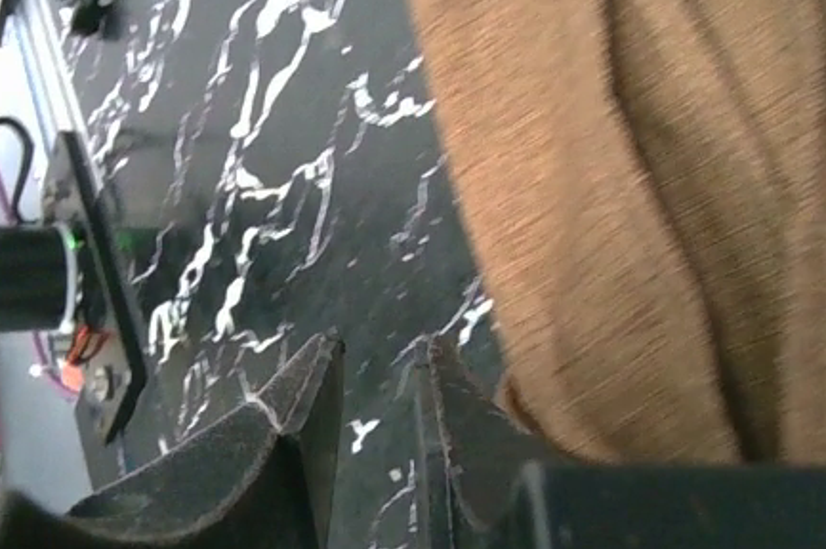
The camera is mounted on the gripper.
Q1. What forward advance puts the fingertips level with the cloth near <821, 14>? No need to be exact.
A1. Moving straight along its axis, the tool tip reaches the level of the cloth near <821, 14> after 4 centimeters.

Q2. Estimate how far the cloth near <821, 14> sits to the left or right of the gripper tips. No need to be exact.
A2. Laterally, the cloth near <821, 14> lies away from the gripper tips by 8 centimeters to the right.

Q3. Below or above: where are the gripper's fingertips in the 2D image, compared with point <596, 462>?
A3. In the 2D image, the gripper's fingertips are above point <596, 462>.

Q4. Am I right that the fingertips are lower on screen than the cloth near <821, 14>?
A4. Yes.

